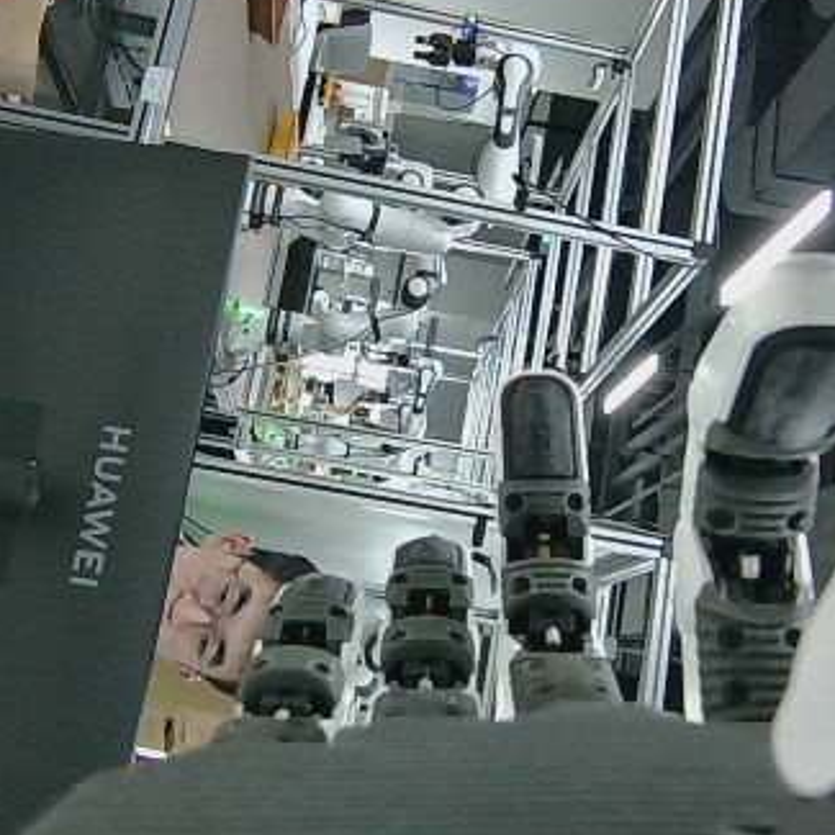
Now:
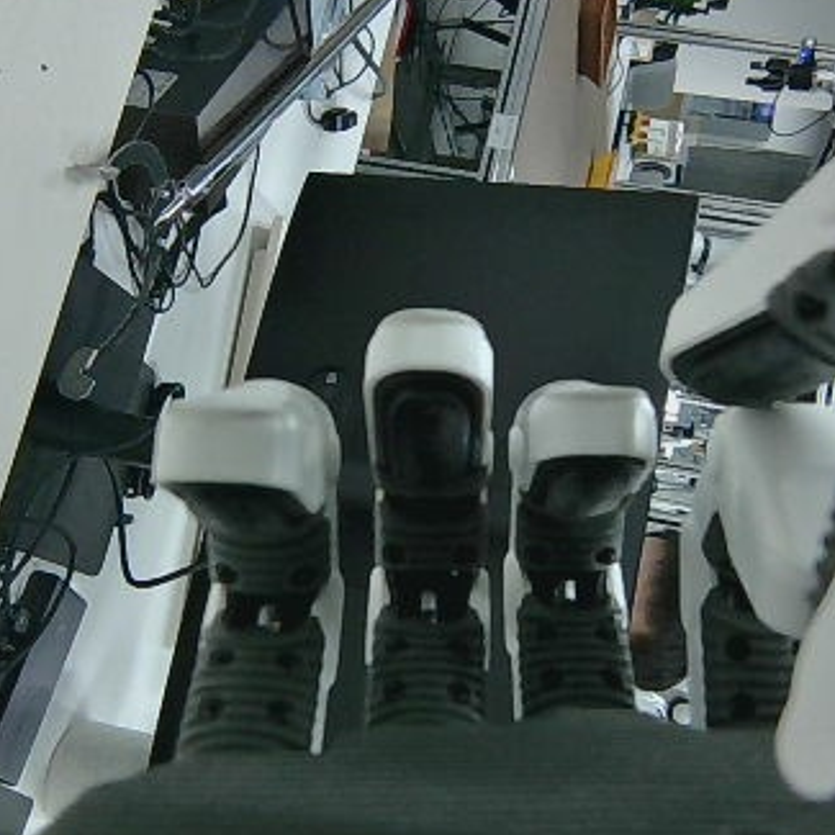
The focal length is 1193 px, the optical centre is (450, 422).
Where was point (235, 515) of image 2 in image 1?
moved
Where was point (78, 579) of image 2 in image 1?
out of view
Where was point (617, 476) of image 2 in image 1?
moved
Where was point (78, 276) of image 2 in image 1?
out of view
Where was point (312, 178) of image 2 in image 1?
out of view
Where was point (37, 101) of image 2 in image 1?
out of view
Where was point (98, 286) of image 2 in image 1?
out of view
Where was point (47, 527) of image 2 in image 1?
out of view
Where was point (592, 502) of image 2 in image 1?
moved
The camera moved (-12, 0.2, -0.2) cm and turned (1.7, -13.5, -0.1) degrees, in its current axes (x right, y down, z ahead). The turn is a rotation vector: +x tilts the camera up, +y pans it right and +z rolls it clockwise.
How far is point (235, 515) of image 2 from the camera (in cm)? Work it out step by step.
Same point in image 1: it moved, so can't triangulate
Depth ≈ 17.3 cm
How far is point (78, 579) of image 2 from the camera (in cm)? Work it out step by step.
Same point in image 1: out of view, so can't triangulate
Depth ≈ 90.6 cm
